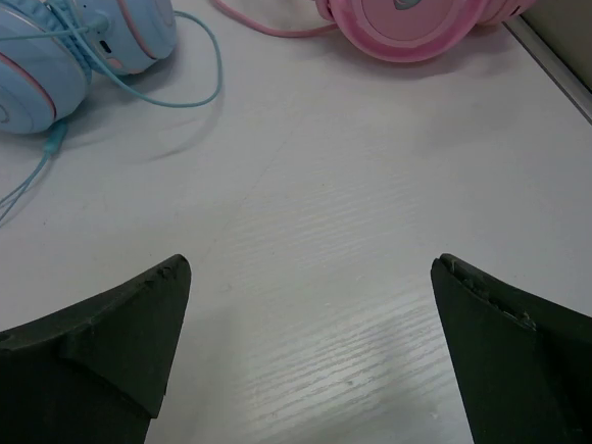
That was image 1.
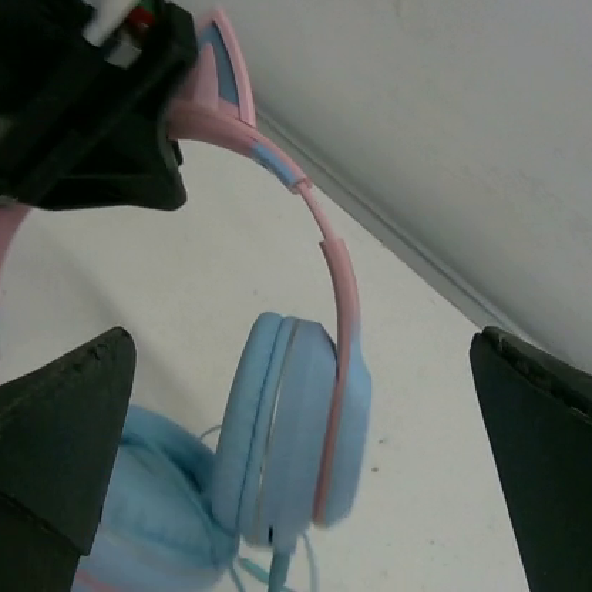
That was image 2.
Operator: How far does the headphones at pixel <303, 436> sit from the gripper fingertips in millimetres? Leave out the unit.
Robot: 68
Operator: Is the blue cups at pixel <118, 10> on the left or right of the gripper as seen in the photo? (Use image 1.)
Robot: left
